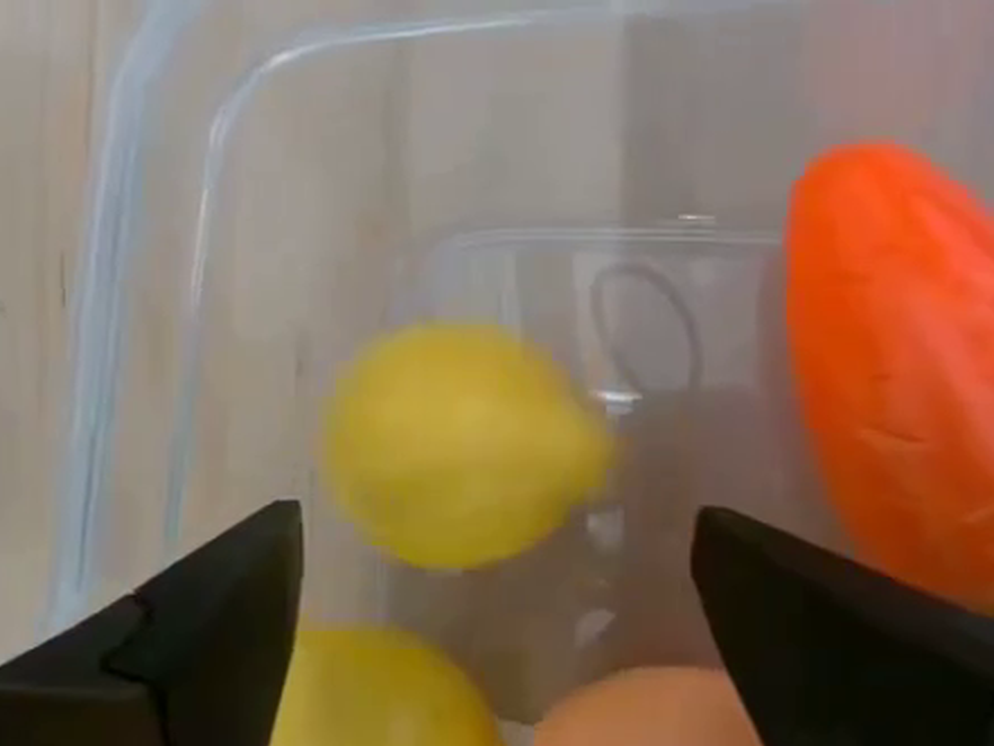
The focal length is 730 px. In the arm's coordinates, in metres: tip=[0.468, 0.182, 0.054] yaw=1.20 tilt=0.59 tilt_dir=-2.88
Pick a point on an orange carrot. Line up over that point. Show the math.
Orange carrot: pixel (974, 424)
Where the gripper would land: (517, 532)
Error right in the image ~ 0.063 m
Error up in the image ~ 0.016 m
Image right, in the arm's axes = (cos(yaw), sin(yaw)) = (cos(1.20), sin(1.20)) = (0.362, 0.932)
Image up, in the arm's axes = (-sin(yaw), cos(yaw)) = (-0.932, 0.362)
Move = error right * image right + error up * image up = 0.063 * (0.362, 0.932) + 0.016 * (-0.932, 0.362) = (0.008, 0.065) m
Goal = tip + move = (0.468, 0.182) + (0.008, 0.065) = (0.476, 0.247) m
Distance to move = sqrt(0.008**2 + 0.065**2) = 0.065 m
Lined up before the move (within 0.02 m)? 0.065 >= 0.02, so no
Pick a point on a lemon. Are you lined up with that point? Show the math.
Lemon: pixel (467, 440)
Where the gripper would land: (517, 532)
Error right in the image ~ -0.006 m
Error up in the image ~ 0.016 m
Image right, in the arm's axes = (cos(yaw), sin(yaw)) = (cos(1.20), sin(1.20)) = (0.362, 0.932)
Image up, in the arm's axes = (-sin(yaw), cos(yaw)) = (-0.932, 0.362)
Move = error right * image right + error up * image up = -0.006 * (0.362, 0.932) + 0.016 * (-0.932, 0.362) = (-0.017, 0.000) m
Goal = tip + move = (0.468, 0.182) + (-0.017, 0.000) = (0.451, 0.182) m
Distance to move = sqrt((-0.017)**2 + 0.000**2) = 0.017 m
Lined up (within 0.02 m)? 0.017 < 0.02, so yes
